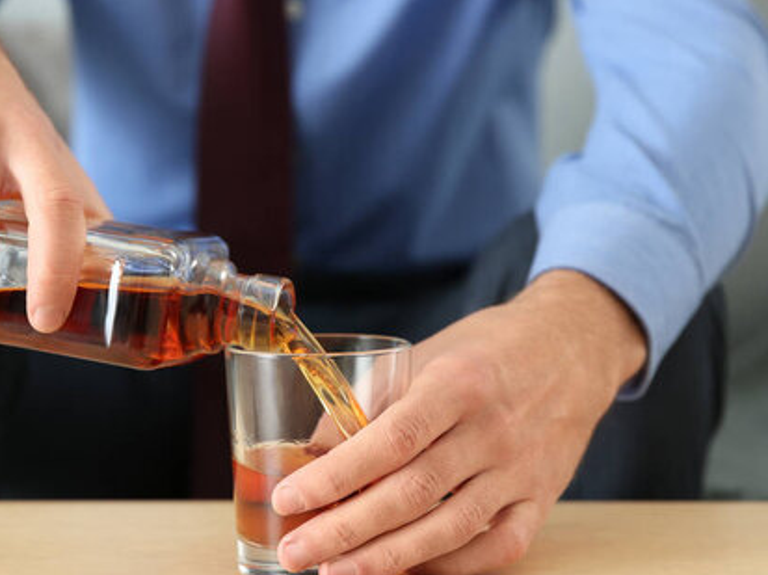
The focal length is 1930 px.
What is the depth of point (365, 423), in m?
0.749
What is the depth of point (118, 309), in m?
0.761
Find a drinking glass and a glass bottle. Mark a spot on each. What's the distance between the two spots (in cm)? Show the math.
Drinking glass: pixel (294, 430), depth ≈ 74.0 cm
Glass bottle: pixel (118, 294), depth ≈ 76.0 cm
Offset across the image ≈ 8.7 cm
Depth offset = 76.0 − 74.0 = 2.0 cm
Total distance = √(offset across the image² + depth offset²) = √(8.7² + 2.0²) = 8.9 cm
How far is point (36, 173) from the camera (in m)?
0.760
